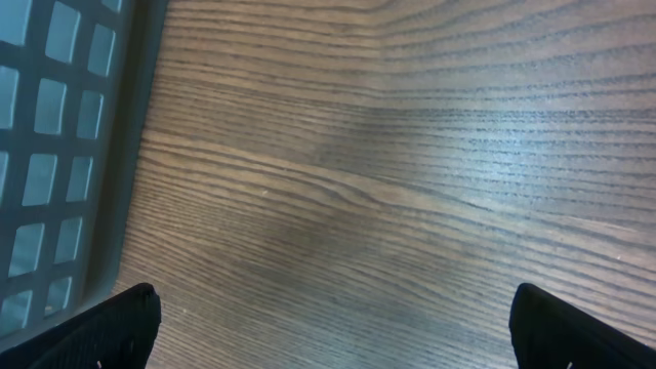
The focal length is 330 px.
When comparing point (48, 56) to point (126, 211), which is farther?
point (126, 211)

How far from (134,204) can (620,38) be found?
308 millimetres

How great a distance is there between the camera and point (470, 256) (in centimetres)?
18.3

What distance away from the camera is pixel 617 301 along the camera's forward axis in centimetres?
16.5

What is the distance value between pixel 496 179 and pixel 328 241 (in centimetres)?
10.1

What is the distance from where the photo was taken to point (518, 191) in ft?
0.580

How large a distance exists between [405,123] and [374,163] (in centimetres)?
2.9

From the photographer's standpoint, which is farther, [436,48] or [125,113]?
[125,113]

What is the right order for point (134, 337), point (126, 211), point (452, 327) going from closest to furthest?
1. point (134, 337)
2. point (452, 327)
3. point (126, 211)

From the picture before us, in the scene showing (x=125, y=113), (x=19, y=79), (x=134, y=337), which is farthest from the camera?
(x=125, y=113)

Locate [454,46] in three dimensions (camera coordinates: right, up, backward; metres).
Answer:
(0.070, 0.077, -0.185)

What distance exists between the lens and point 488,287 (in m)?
0.181

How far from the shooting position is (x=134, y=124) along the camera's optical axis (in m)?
0.224

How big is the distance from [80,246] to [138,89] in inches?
4.11

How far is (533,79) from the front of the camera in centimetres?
17.5

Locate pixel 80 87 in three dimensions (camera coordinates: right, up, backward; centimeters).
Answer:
(-13.0, 5.1, -17.2)

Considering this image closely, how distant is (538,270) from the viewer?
174 mm

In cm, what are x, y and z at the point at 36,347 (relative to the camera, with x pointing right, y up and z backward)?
(-5.4, -3.0, -6.1)

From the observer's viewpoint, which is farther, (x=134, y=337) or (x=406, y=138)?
(x=406, y=138)

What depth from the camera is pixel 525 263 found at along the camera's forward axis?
0.176 m

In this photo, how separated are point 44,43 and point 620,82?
0.276m

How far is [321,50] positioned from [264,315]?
0.171m

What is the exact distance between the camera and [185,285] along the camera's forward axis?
9.03 inches
